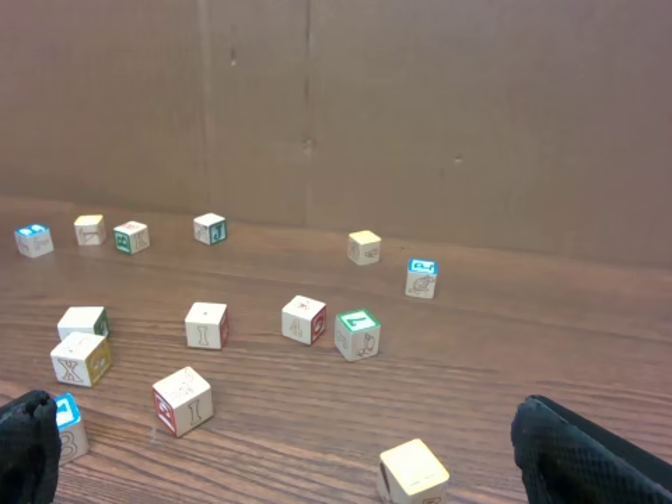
Width of the white cube at (184, 403) please.
41 millimeters
Which is at a greater distance from the camera, the white cube at (184, 403) or the pale yellow cube at (410, 478)?
The white cube
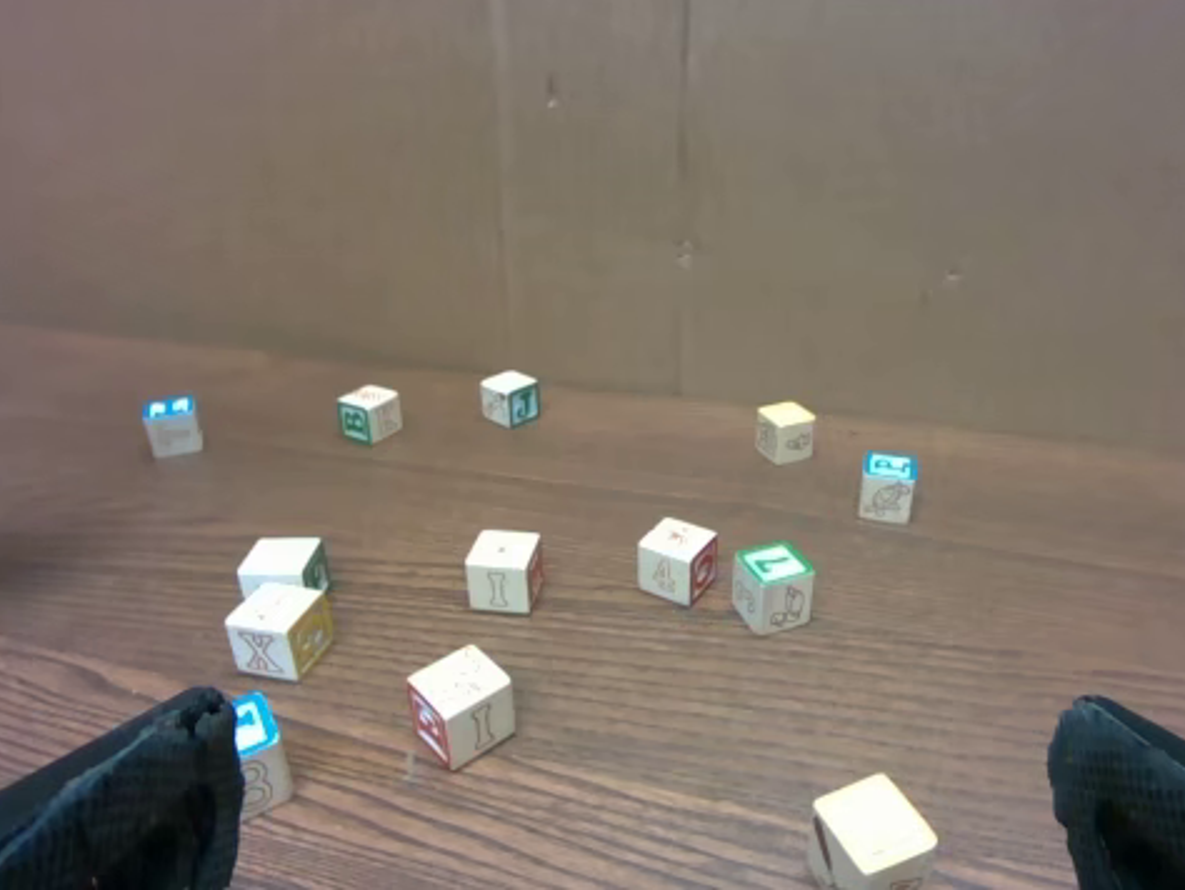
Which is at a greater distance from the camera, the pale yellow cube at (786, 423) or the white cube at (463, 711)?
The pale yellow cube
